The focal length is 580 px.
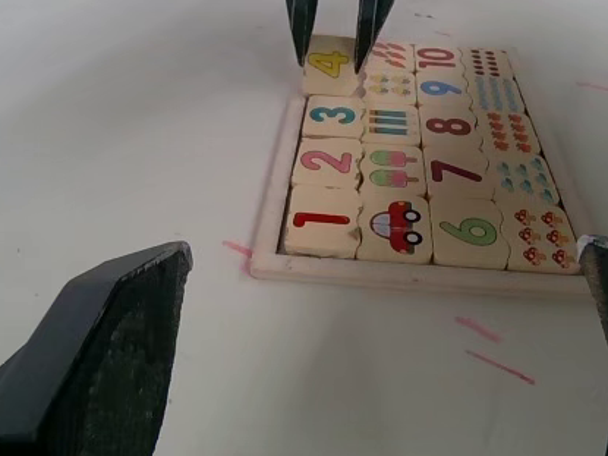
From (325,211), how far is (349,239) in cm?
1.8

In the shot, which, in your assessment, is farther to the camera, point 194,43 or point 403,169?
point 194,43

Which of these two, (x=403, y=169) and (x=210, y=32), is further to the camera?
(x=210, y=32)

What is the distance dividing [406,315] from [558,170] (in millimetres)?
114

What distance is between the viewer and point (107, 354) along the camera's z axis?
6.9cm

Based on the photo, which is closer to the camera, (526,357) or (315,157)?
(526,357)

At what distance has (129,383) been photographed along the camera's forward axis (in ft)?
0.25

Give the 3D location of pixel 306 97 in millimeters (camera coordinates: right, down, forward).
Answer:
(2, -67, 292)

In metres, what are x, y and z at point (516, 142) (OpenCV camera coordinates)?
(0.099, -0.039, 0.261)

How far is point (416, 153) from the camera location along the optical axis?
0.25 meters

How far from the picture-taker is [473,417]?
6.47 inches

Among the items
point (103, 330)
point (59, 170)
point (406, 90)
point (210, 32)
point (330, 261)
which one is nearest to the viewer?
point (103, 330)

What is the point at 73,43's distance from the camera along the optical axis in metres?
0.33

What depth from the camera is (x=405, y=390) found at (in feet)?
0.56

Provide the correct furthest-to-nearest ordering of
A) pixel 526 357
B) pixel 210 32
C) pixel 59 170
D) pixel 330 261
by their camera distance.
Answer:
1. pixel 210 32
2. pixel 59 170
3. pixel 330 261
4. pixel 526 357

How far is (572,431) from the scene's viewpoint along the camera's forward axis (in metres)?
0.16

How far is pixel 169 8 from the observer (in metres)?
0.37

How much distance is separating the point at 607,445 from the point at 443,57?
229mm

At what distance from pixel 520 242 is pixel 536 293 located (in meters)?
0.02

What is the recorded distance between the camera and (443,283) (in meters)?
0.20

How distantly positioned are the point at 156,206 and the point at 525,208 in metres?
0.15

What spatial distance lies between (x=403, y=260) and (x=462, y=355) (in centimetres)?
4.0

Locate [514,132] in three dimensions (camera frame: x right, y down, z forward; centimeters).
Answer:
(10.1, -4.5, 26.8)
